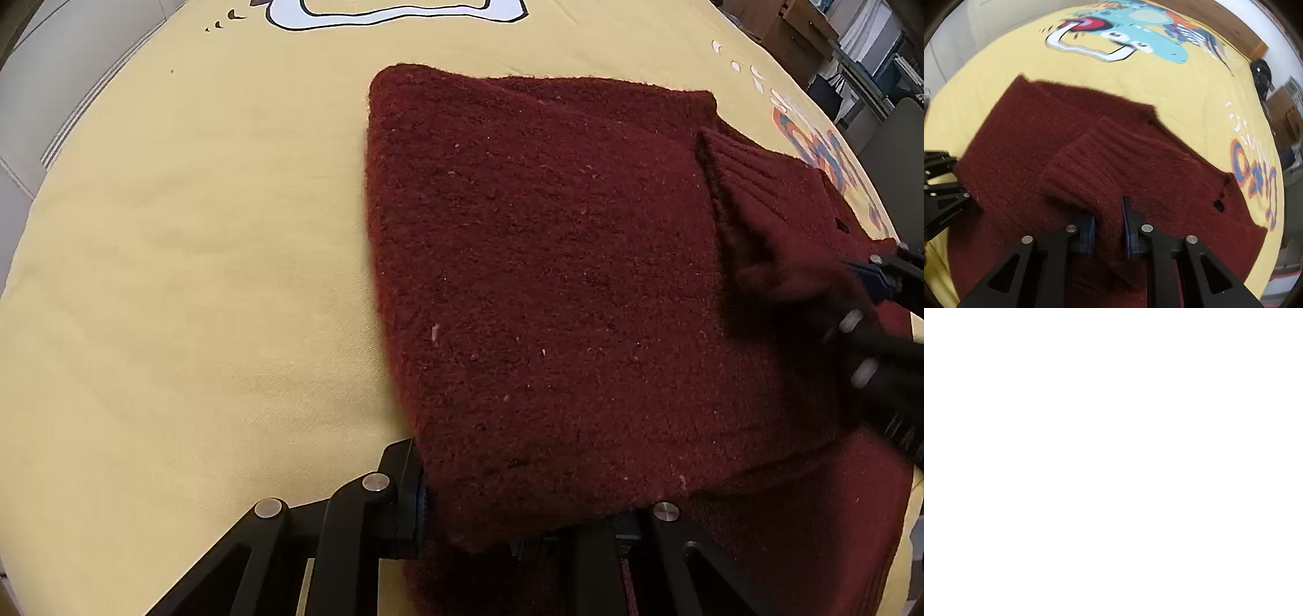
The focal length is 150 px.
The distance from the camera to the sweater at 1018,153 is 0.125 meters.
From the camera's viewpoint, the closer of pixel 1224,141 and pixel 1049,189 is pixel 1049,189.
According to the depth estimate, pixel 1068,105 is 0.155 meters from the camera.
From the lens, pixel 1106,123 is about 0.141 meters away.
